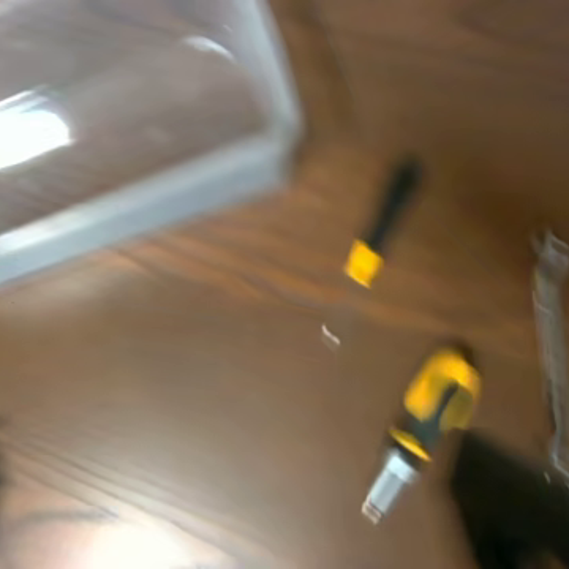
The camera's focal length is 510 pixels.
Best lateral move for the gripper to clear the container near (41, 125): right.
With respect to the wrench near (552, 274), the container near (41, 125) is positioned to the left in the frame.
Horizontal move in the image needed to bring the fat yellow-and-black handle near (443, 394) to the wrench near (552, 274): right.
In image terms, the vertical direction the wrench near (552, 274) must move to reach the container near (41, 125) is up.
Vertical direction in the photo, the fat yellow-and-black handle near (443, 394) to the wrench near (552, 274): up.
